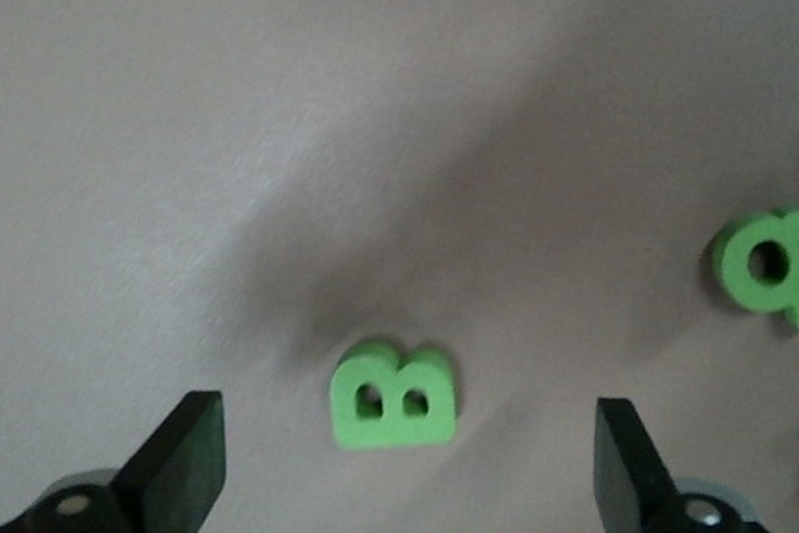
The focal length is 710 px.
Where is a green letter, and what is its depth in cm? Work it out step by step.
Pixel: (384, 405)
Opposite edges: (331, 395), (454, 395)
Size in the image = 454 - 331 = 123 px
Physical size ≈ 3.1 cm
Depth = focal length * physical size / size in the image = 710 * 3.1 / 123 = 17.9 cm
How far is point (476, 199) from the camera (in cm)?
18.0
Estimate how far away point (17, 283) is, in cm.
18.3
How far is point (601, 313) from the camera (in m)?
0.18
